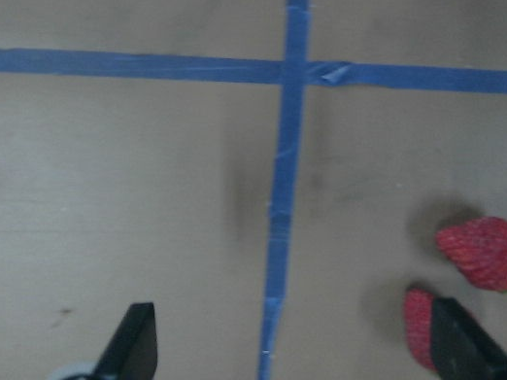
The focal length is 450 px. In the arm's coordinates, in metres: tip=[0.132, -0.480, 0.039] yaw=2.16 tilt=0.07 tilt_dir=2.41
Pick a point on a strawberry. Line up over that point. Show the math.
Strawberry: pixel (490, 251)
Going straight down, the gripper lands at: (276, 267)
Error right in the image ≈ 0.086 m
Error up in the image ≈ 0.011 m
Image right, in the arm's axes = (cos(yaw), sin(yaw)) = (cos(2.16), sin(2.16)) = (-0.556, 0.831)
Image up, in the arm's axes = (-sin(yaw), cos(yaw)) = (-0.831, -0.556)
Move = error right × image right + error up × image up = 0.086 × (-0.556, 0.831) + 0.011 × (-0.831, -0.556) = (-0.057, 0.065) m
Target = tip + move = (0.132, -0.480) + (-0.057, 0.065) = (0.075, -0.415) m
Length of the move = √((-0.057)² + 0.065²) = 0.086 m
Lined up before moving (within 0.02 m)? 0.086 ≥ 0.02, so no
